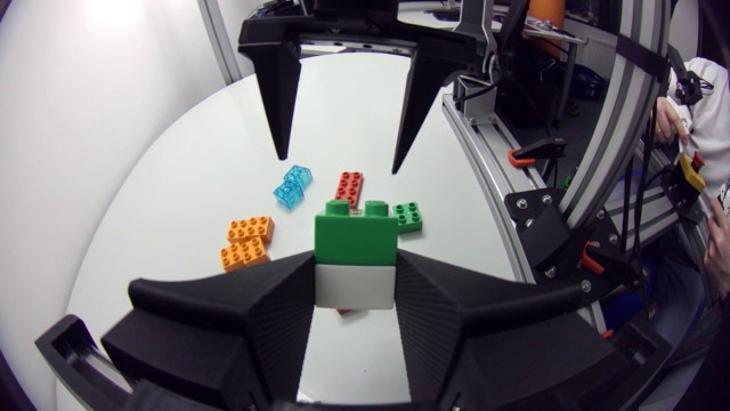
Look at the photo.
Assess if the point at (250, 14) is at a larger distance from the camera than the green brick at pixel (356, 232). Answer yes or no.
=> yes
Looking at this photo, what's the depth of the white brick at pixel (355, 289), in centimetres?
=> 9.9 cm
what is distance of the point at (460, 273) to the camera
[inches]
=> 2.5 in
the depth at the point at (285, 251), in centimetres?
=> 31.9 cm
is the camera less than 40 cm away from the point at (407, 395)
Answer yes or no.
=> yes
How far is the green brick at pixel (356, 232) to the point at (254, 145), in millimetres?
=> 471 mm
